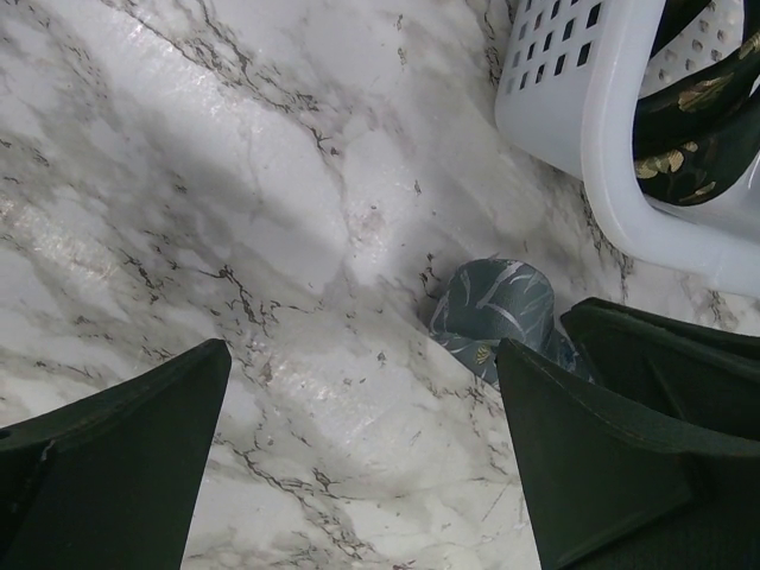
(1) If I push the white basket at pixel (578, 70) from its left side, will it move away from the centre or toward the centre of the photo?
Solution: away from the centre
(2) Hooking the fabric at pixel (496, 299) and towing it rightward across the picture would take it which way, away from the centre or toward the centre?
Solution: away from the centre
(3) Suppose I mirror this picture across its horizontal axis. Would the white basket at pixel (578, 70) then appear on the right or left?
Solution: right
